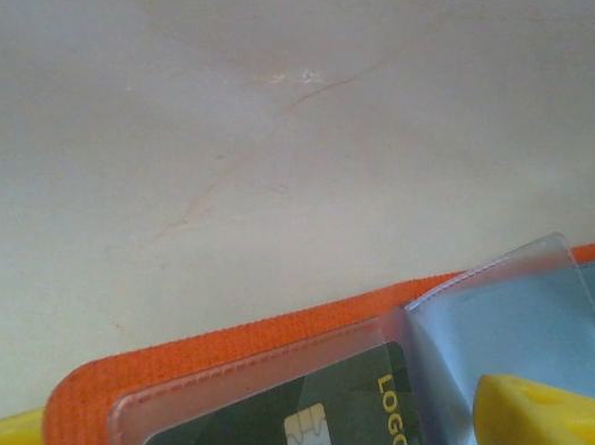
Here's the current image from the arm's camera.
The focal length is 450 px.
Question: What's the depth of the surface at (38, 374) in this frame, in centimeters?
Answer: around 9.0 centimeters

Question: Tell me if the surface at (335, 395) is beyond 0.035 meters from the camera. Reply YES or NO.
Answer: YES

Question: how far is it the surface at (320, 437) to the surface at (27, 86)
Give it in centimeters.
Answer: around 9.3 centimeters

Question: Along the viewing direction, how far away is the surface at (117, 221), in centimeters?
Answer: around 9.7 centimeters

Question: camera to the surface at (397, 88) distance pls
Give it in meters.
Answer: around 0.116 meters

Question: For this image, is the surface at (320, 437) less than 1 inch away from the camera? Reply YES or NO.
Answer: NO

